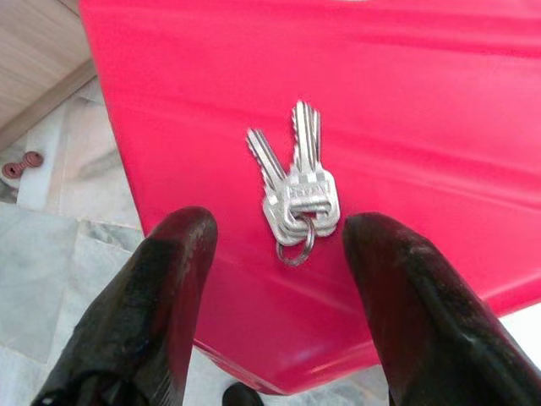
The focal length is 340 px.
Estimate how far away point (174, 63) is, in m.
0.161
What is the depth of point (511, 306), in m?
0.095
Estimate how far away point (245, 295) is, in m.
0.119
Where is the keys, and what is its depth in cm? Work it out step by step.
Position in the image: (292, 199)
Edges: (265, 189), (331, 173)
Apparent size = sqrt((331 - 265)^2 + (189 - 173)^2) = 68 px
Real size: about 2.4 cm
Distance from the camera = focal length * real size / apparent size = 340 * 2.4 / 68 = 12.0 cm
